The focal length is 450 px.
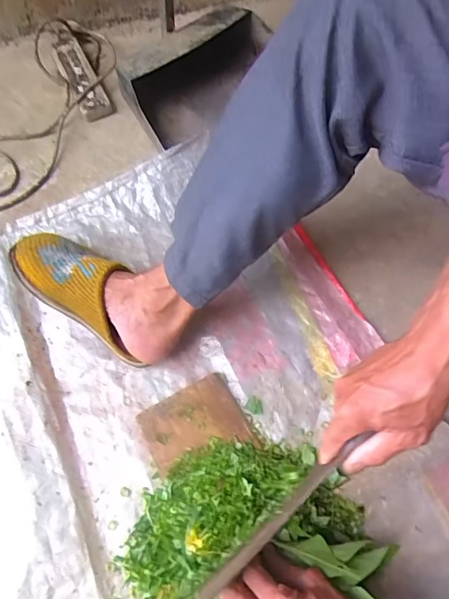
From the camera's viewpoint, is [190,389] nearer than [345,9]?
No

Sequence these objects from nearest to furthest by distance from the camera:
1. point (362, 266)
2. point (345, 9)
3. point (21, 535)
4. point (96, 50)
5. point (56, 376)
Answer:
point (345, 9) < point (21, 535) < point (56, 376) < point (362, 266) < point (96, 50)

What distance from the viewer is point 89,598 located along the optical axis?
523mm

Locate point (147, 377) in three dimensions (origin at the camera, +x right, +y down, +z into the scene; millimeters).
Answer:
(-109, 110, 632)

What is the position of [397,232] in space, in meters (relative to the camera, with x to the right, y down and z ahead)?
(0.289, -0.111, 0.748)

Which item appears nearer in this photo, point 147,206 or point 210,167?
point 210,167

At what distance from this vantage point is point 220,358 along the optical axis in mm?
637

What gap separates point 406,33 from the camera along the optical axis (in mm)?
329

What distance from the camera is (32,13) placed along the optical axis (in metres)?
0.833

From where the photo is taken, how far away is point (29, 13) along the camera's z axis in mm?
830

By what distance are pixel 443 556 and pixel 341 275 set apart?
385mm

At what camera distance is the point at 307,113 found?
1.263 ft

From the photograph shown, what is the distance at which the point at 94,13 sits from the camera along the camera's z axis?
33.70 inches

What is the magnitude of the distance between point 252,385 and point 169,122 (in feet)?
1.584

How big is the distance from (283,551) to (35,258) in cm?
47.1

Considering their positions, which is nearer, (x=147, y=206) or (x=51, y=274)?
(x=51, y=274)

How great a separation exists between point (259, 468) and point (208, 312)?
23.0cm

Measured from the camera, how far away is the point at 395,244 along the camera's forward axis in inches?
28.87

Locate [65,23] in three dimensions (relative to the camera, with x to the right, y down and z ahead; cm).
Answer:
(-29.6, -51.4, 83.3)

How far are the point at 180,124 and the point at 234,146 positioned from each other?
38.3cm

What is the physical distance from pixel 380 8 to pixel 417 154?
111mm

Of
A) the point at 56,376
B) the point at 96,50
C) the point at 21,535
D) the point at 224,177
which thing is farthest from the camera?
the point at 96,50

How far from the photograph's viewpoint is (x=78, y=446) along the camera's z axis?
59.3 centimetres
